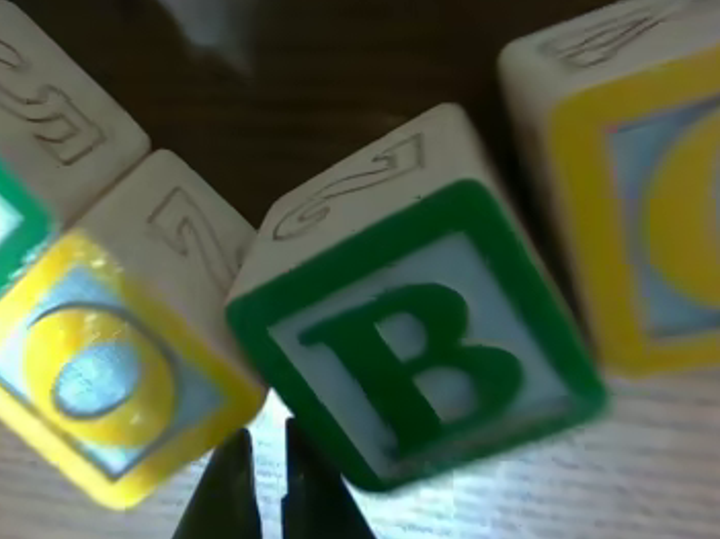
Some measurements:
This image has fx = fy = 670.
depth reading for the spot at <567, 380> = 7.1 centimeters
depth reading for the spot at <394, 472> = 7.7 centimeters
depth reading for the spot at <216, 333> = 7.3 centimeters
